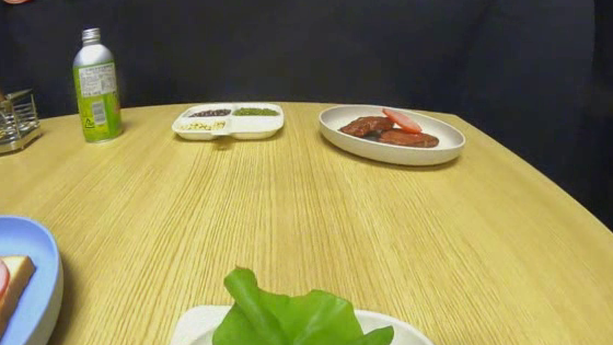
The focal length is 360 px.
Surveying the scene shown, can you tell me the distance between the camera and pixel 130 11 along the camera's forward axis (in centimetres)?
68.5

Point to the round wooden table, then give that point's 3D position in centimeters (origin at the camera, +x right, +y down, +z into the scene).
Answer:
(276, 204), at (-2.7, 3.3, 32.5)

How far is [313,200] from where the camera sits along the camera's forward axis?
33.4cm

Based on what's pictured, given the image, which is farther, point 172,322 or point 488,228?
point 488,228

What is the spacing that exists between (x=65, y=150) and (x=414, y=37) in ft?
2.368

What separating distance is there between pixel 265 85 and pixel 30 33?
689 mm

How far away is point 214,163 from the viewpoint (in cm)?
41.9

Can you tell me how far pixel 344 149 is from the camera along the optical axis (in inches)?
18.05

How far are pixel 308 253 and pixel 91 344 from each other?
16.3cm

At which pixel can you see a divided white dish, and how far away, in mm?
(227, 119), 543 mm

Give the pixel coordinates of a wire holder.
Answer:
[9, 117]

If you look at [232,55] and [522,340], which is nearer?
[522,340]

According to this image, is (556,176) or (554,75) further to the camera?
(556,176)

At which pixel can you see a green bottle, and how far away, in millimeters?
(97, 90), 464 millimeters

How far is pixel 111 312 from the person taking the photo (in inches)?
7.04

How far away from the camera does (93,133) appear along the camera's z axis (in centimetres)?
49.3

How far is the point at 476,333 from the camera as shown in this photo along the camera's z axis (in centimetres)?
17.6

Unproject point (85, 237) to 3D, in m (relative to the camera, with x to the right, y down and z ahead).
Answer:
(-0.187, 0.055, 0.259)

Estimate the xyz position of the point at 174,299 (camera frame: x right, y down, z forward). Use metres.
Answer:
(-0.081, 0.087, 0.196)

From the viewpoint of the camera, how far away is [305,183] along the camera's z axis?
1.219 ft

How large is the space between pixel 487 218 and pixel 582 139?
2.246ft
